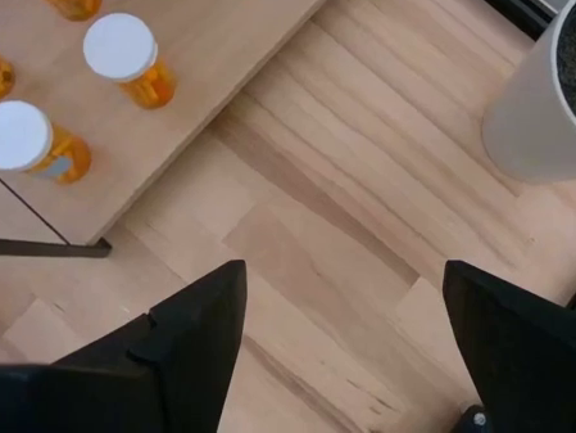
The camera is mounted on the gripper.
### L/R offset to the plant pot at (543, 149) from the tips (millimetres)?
Looks like 157 millimetres right.

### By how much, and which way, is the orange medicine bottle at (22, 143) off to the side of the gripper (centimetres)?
19.3 centimetres left.

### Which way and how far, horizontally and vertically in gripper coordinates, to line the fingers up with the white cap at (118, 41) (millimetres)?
Shift 138 millimetres left and 59 millimetres up.

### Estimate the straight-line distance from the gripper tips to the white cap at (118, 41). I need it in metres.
About 0.247 metres straight-line.

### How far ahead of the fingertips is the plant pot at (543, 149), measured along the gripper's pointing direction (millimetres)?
It's 200 millimetres.

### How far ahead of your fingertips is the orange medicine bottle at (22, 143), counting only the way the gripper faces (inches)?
I'd say 6.4 inches.

